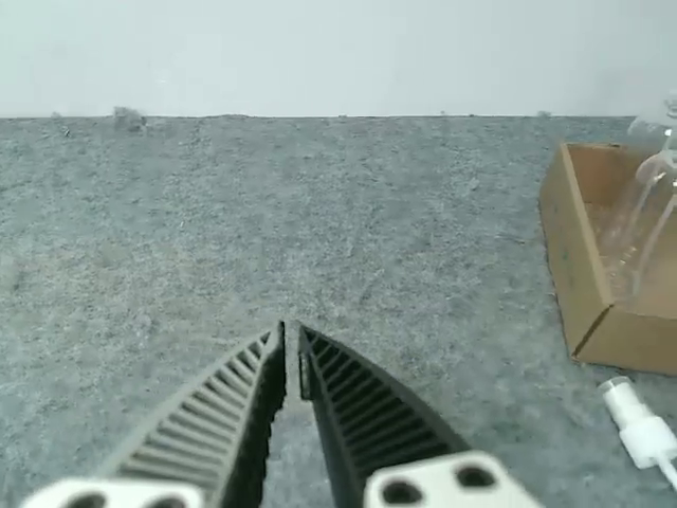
distance camera the surface at (176, 137)
In inches, please. -> Looking through the camera, the surface at (176, 137) is about 18.2 inches away.
I want to know how far the surface at (318, 261) is from the camera. In inches, please. -> From the viewpoint of this photo, the surface at (318, 261) is 13.5 inches away.
what depth is the surface at (619, 318) at
In inches, please. -> The surface at (619, 318) appears at a camera distance of 9.9 inches.
Let me know whether the surface at (317, 478) is farther from the camera than 5 inches. True or false? -> true
Guess how far the surface at (208, 302) is from the lens. In inches, please. -> From the viewpoint of this photo, the surface at (208, 302) is 12.5 inches away.
Depth ordering question: the surface at (486, 380) in front of the surface at (614, 50) relative to the camera? True or false? -> true
